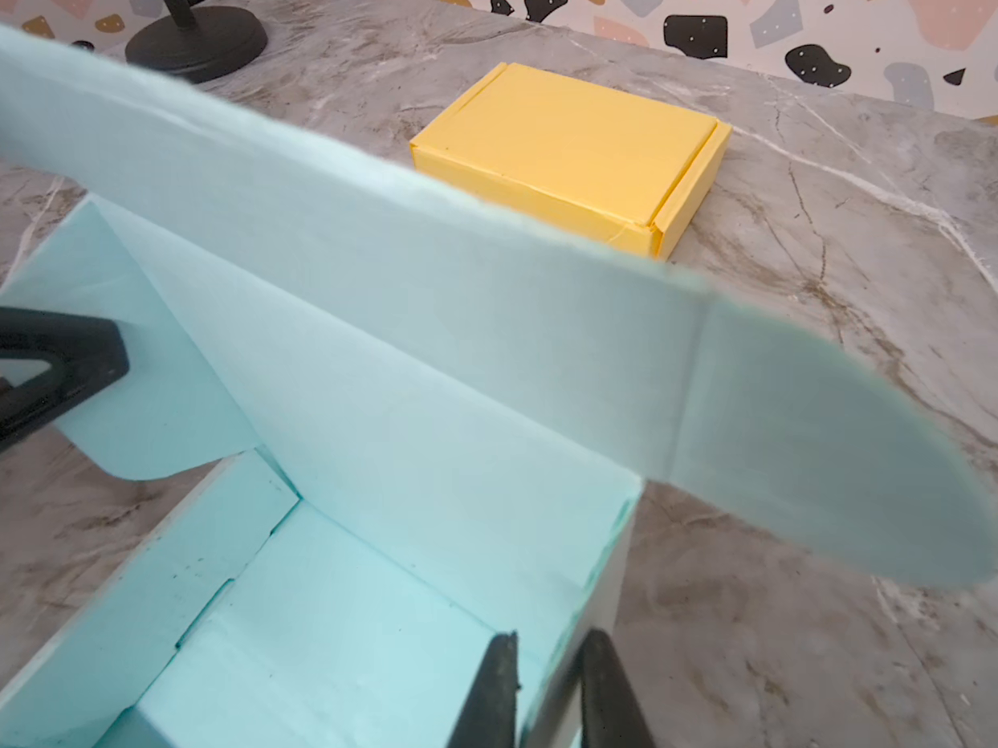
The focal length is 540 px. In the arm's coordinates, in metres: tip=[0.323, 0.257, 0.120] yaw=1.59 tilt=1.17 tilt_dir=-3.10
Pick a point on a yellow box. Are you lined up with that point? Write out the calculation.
Yellow box: pixel (601, 160)
Going straight down, the gripper lands at: (543, 661)
Gap right in the image ≈ 0.029 m
Gap up in the image ≈ 0.236 m
Image right, in the arm's axes = (cos(yaw), sin(yaw)) = (cos(1.59), sin(1.59)) = (-0.019, 1.000)
Image up, in the arm's axes = (-sin(yaw), cos(yaw)) = (-1.000, -0.019)
Move = gap right × image right + gap up × image up = 0.029 × (-0.019, 1.000) + 0.236 × (-1.000, -0.019) = (-0.237, 0.025) m
Goal = tip + move = (0.323, 0.257) + (-0.237, 0.025) = (0.086, 0.282) m
Distance to move = √((-0.237)² + 0.025²) = 0.238 m
Lined up (within 0.02 m)? 0.238 ≥ 0.02, so no
